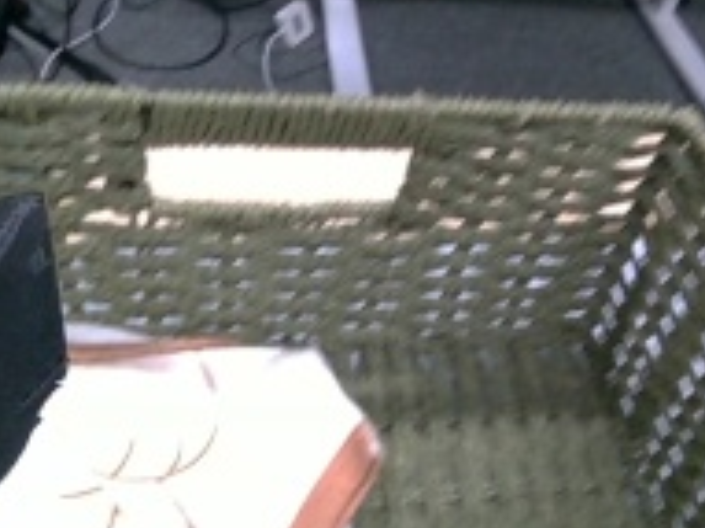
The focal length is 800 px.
how far is the spot at 455,105 from the spot at 86,230 in real life
Use mm. Roughly is fine.
123 mm.
Distance of the spot at 455,105 from the lens? Use mm. Roughly is fine.
235 mm.
how far away is the spot at 86,230 from the camera in this shot
Use mm. Roughly is fine.
259 mm.
